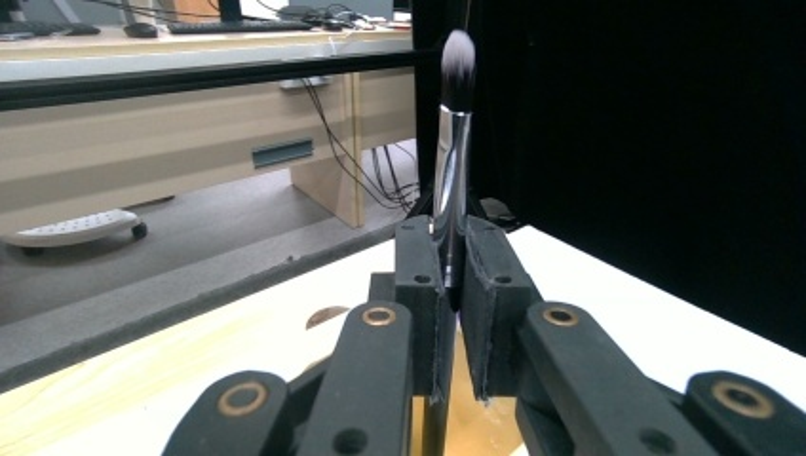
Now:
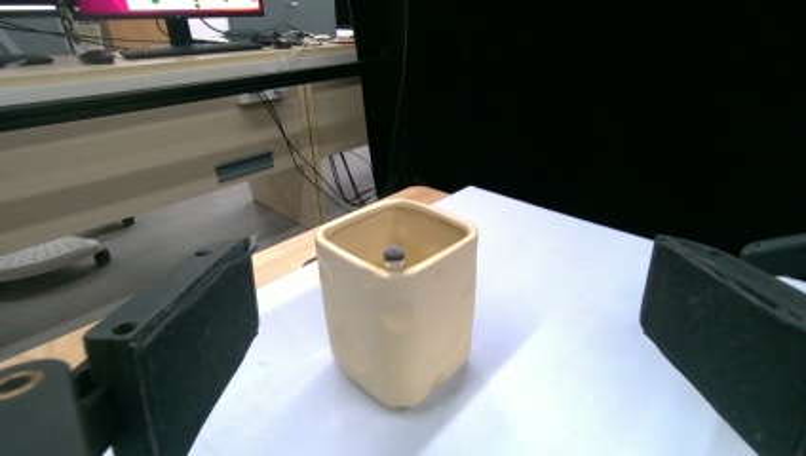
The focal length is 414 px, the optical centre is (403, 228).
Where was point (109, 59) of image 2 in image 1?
[153, 33]
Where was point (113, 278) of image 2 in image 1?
[147, 253]
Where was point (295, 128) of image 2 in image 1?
[338, 116]
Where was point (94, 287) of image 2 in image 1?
[127, 262]
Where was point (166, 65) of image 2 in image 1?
[211, 42]
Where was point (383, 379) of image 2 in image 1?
out of view
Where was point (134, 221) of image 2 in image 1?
[174, 197]
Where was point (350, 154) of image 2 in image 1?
[394, 147]
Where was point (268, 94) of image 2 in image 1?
[313, 80]
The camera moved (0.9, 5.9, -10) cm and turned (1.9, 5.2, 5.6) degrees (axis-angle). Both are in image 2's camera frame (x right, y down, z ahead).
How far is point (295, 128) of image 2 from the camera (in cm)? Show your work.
Match in image 1: (338, 116)
Lens distortion: small
Without the rotation = (338, 116) rotated by (-1.9, -5.2, -5.6) degrees = (289, 137)
Disparity in y = 137 − 128 = 9 px, too small to triangulate
Estimated depth ≈ 154.6 cm
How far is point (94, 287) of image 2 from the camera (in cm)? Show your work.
Match in image 1: (127, 262)
Lens distortion: small
Without the rotation = (127, 262) rotated by (-1.9, -5.2, -5.6) degrees = (73, 309)
Disparity in y = 309 − 287 = 22 px
Pixels from centre = 309 − 228 = 81 px
Depth = (focal length × move down − pixels from centre × move ahead) / disparity = (414 × 5.9 − 81 × (-10)) / 22 = (2442.6 − (-810)) / 22 = 3252.6 / 22 = 147.8 cm
